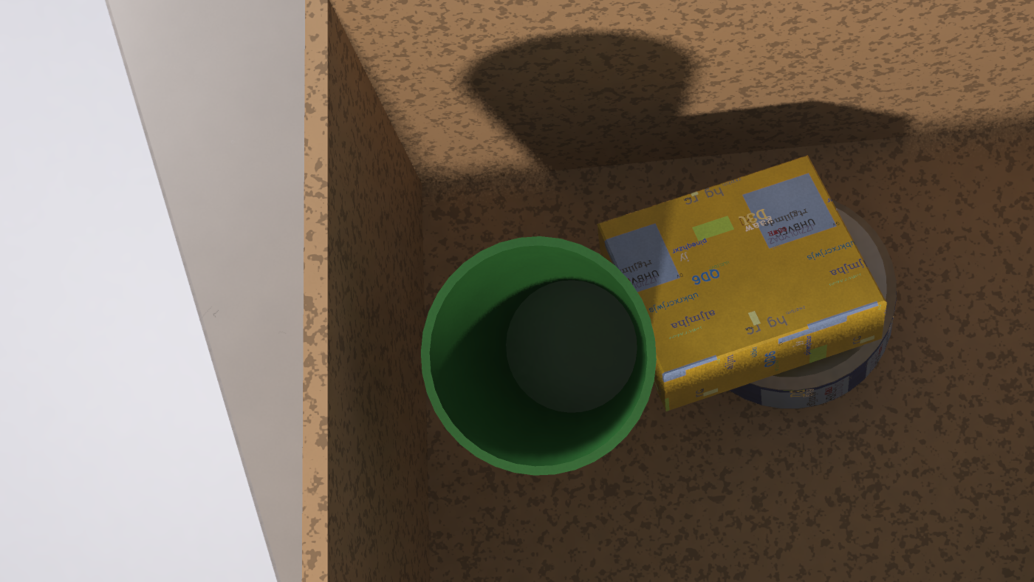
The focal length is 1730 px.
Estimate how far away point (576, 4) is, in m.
0.627
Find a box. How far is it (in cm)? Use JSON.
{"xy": [745, 281], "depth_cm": 65.3}
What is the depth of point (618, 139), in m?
0.736
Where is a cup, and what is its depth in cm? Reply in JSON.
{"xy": [538, 355], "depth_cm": 64.9}
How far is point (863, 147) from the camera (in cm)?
74.5
